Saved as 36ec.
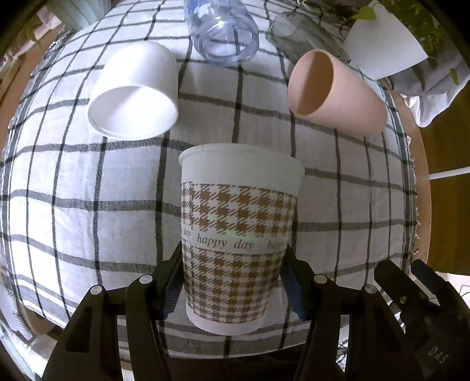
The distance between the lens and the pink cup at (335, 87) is 0.10 metres.
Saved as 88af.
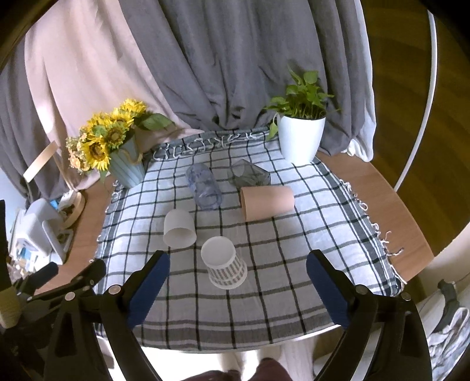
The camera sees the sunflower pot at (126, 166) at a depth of 0.48 metres.
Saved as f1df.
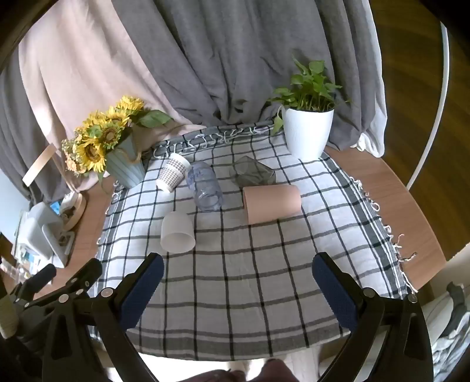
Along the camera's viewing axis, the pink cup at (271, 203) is 0.33 metres out.
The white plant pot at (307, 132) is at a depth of 0.40 metres.
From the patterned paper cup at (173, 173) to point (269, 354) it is 0.46 metres.
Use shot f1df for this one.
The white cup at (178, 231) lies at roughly 0.31 metres from the camera.
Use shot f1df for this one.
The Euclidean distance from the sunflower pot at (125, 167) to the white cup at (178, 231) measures 0.32 metres.
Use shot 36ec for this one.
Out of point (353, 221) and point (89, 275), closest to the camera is point (89, 275).
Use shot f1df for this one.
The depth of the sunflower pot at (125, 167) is 0.46 metres.
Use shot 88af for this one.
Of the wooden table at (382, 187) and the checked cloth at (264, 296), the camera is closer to the checked cloth.
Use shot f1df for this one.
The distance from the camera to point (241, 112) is 0.56 metres.
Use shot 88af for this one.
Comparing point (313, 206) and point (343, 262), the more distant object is point (313, 206).
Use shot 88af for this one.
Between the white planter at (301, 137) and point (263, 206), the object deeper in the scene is the white planter at (301, 137).
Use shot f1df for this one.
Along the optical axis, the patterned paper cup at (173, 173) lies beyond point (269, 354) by 0.25 metres.
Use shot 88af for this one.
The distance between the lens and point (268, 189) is 0.37 metres.
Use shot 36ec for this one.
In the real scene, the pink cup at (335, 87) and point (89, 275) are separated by 0.26 metres, point to point.
